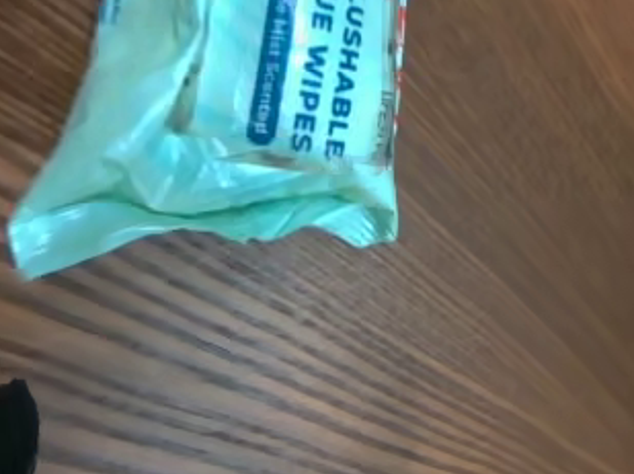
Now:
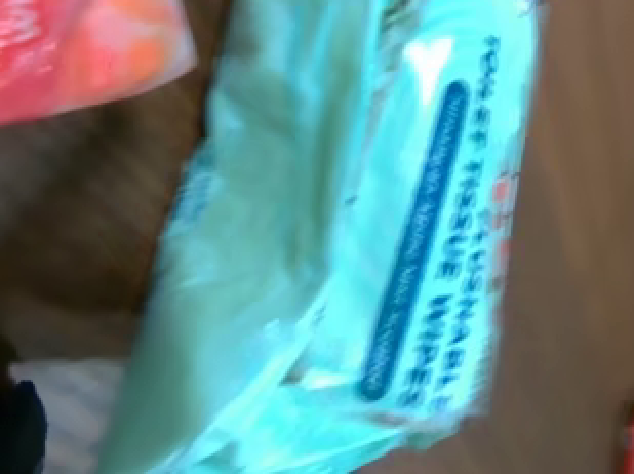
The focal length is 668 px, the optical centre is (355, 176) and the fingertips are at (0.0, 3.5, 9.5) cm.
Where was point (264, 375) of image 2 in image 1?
[148, 117]
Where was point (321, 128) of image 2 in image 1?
out of view
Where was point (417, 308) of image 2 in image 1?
[293, 57]
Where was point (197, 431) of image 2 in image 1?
[91, 162]
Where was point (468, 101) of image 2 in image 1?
out of view
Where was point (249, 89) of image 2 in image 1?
out of view
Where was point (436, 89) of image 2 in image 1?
out of view
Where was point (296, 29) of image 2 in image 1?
out of view
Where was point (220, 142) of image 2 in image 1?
out of view
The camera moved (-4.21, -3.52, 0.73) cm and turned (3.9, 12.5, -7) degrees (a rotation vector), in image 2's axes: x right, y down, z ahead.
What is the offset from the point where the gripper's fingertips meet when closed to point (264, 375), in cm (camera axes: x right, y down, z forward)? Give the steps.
Same point in image 1: (148, 117)
Lens distortion: small
Corrected for the turn = (148, 117) rotated by (-3.9, -12.5, 7) degrees = (-17, 123)
Parallax in x = -17 - 264 = -281 px
Pixels from centre = -17 - 355 = -372 px
Depth = (focal length · move right - pixels from centre · move ahead) / parallax = (668 · (-4.21) - (-372) · 0.73) / (-281) = (-2812.28 - (-271.56)) / (-281) = -2540.72 / (-281) = 9.0 cm
Right of the camera = (x - centre x) · depth / focal length = (264 - 355) · 9.0 / 668 = -1.2 cm
Down from the camera = (y - centre y) · depth / focal length = (375 - 176) · 9.0 / 668 = 2.7 cm
From the fingertips = (right, down, depth) - fingertips = (-1.2, 2.7, 9.0) - (0.0, 3.5, 9.5) = (-1.2, -0.8, -0.5) cm
Between the fingers? yes
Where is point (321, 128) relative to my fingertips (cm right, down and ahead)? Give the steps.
Same point in image 1: out of view, so can't triangulate
Depth ≈ 9.9 cm
Right of the camera = (x - centre x) · depth / focal length = (321 - 355) · 9.9 / 668 = -0.5 cm
Down from the camera = (y - centre y) · depth / focal length = (128 - 176) · 9.9 / 668 = -0.7 cm
From the fingertips = (right, down, depth) - fingertips = (-0.5, -0.7, 9.9) - (0.0, 3.5, 9.5) = (-0.5, -4.2, 0.4) cm
Between the fingers? no
